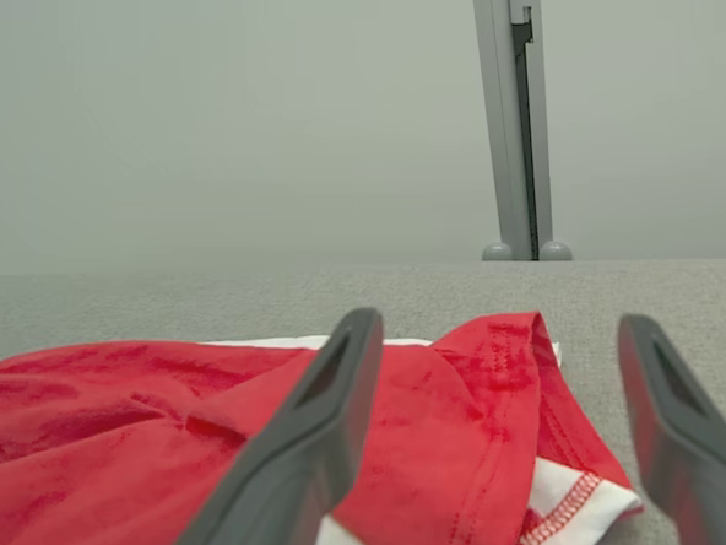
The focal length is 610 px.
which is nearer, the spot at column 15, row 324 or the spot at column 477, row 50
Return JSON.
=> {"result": "spot at column 15, row 324"}
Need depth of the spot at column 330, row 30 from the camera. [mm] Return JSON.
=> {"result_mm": 671}
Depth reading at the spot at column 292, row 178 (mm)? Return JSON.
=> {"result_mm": 777}
